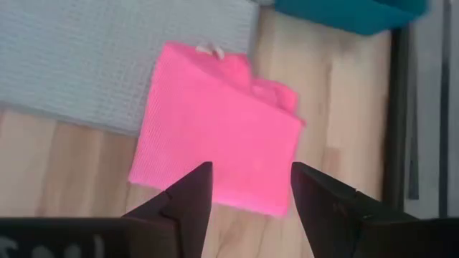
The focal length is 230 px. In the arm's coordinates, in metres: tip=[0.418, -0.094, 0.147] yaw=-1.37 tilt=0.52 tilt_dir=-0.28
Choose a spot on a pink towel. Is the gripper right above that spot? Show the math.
Pink towel: pixel (218, 155)
Going straight down, the gripper lands at: (204, 160)
Offset right in the picture ~ 0.016 m
Offset up in the picture ~ 0.006 m
Picture right, in the arm's axes = (cos(yaw), sin(yaw)) = (cos(-1.37), sin(-1.37)) = (0.199, -0.980)
Picture up, in the arm's axes = (-sin(yaw), cos(yaw)) = (0.980, 0.199)
Move = offset right * picture right + offset up * picture up = 0.016 * (0.199, -0.980) + 0.006 * (0.980, 0.199) = (0.009, -0.014) m
New position = tip + move = (0.418, -0.094) + (0.009, -0.014) = (0.427, -0.108) m
Distance to move = sqrt(0.009**2 + (-0.014)**2) = 0.017 m
Lined up (within 0.02 m)? 0.017 < 0.02, so yes
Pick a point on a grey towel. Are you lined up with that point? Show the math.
Grey towel: pixel (122, 58)
Going straight down, the gripper lands at: (204, 160)
Offset right in the picture ~ -0.089 m
Offset up in the picture ~ 0.109 m
Picture right, in the arm's axes = (cos(yaw), sin(yaw)) = (cos(-1.37), sin(-1.37)) = (0.199, -0.980)
Picture up, in the arm's axes = (-sin(yaw), cos(yaw)) = (0.980, 0.199)
Move = offset right * picture right + offset up * picture up = -0.089 * (0.199, -0.980) + 0.109 * (0.980, 0.199) = (0.089, 0.109) m
New position = tip + move = (0.418, -0.094) + (0.089, 0.109) = (0.507, 0.015) m
Distance to move = sqrt(0.089**2 + 0.109**2) = 0.141 m
Lined up (within 0.02 m)? 0.141 >= 0.02, so no
